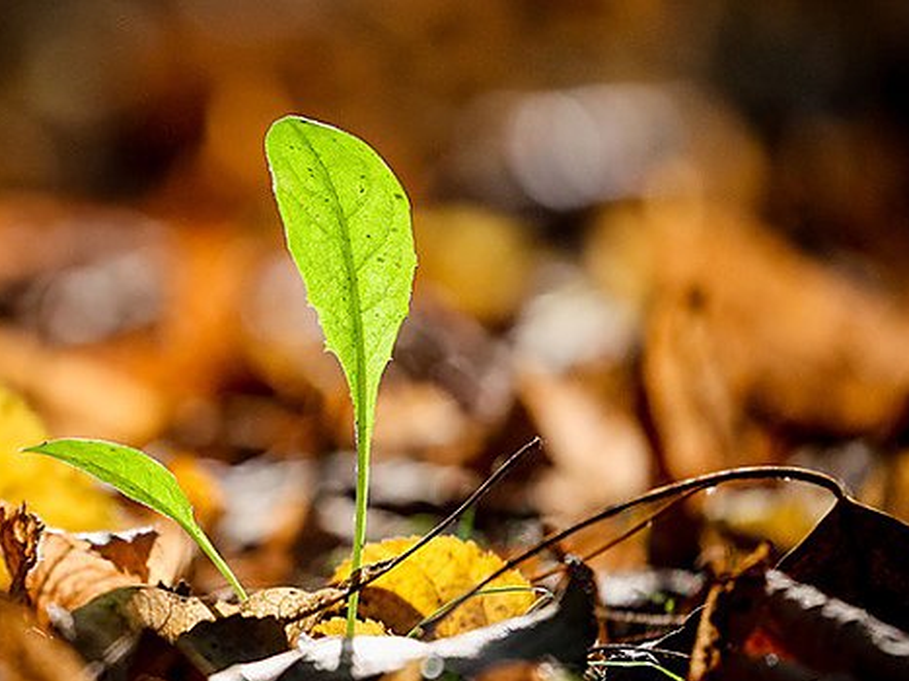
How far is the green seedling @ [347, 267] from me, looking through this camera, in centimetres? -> 29.8
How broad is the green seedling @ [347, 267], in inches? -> 0.6
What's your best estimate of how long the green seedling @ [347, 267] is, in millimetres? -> 63
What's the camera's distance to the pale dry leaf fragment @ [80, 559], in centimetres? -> 30.1
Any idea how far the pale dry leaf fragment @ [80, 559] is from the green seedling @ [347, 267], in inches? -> 2.0
